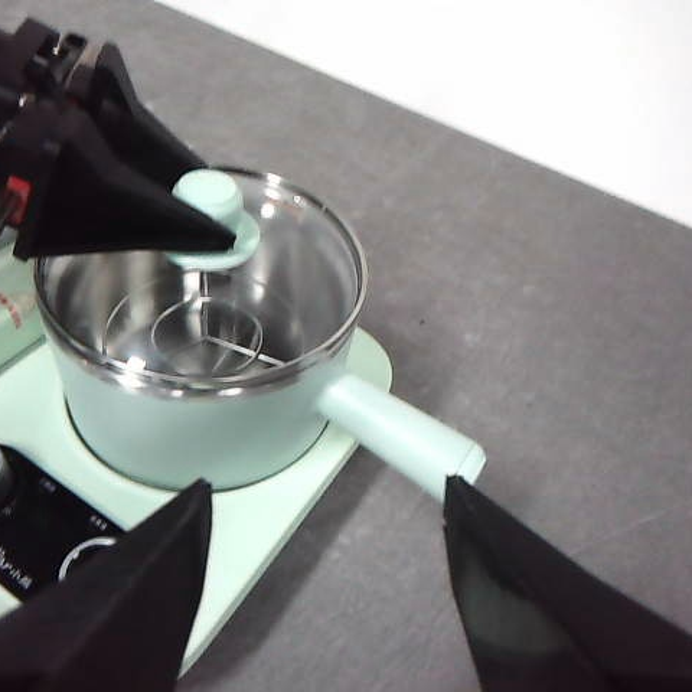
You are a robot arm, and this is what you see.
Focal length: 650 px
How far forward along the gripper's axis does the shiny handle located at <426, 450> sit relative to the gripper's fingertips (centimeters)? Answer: approximately 15.1 cm
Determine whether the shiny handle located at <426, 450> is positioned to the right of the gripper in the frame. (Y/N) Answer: Y
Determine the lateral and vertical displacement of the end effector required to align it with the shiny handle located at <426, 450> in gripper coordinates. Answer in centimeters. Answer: right by 4.4 cm; down by 7.8 cm
